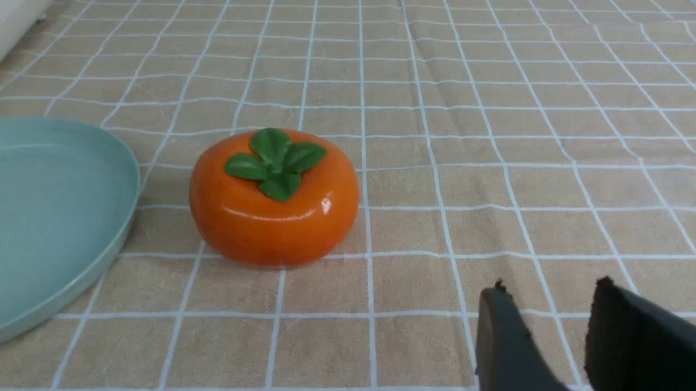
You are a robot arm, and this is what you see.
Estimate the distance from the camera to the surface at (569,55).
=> about 45.8 centimetres
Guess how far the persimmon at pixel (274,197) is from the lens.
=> about 23.5 centimetres
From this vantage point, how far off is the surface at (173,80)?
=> about 41.7 centimetres
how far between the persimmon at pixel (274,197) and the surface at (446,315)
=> about 10.5 centimetres
